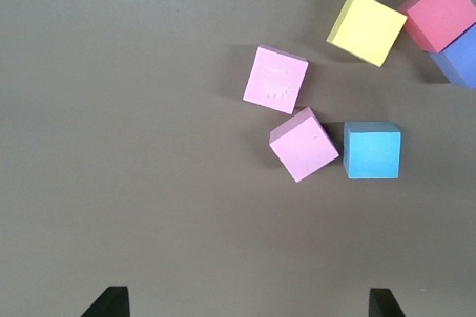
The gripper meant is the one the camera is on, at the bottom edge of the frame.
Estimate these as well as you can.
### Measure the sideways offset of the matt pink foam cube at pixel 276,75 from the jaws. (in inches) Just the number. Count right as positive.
0.5

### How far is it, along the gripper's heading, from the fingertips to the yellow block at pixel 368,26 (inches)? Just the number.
11.9

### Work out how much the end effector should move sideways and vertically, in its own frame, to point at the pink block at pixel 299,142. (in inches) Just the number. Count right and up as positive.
(1.6, 2.0)

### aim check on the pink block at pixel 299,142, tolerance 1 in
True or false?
False.

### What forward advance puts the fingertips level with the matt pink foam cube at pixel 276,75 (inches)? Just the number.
12.4

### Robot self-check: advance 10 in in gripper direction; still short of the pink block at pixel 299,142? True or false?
True.

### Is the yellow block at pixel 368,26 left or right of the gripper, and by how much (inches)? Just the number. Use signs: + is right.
4.5

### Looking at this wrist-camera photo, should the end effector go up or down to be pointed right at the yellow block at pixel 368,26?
up

